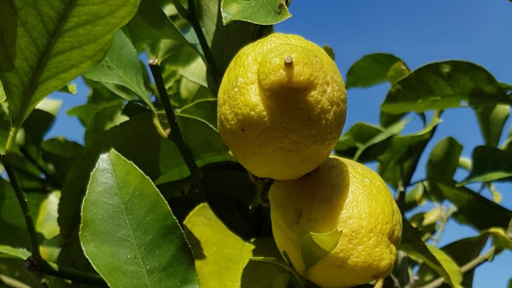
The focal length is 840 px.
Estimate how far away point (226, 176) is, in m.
0.522
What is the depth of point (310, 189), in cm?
42.8
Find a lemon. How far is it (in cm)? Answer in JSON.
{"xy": [281, 106], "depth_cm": 39.6}
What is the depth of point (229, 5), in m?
0.428
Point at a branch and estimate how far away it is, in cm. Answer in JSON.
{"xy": [175, 125], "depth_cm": 48.7}
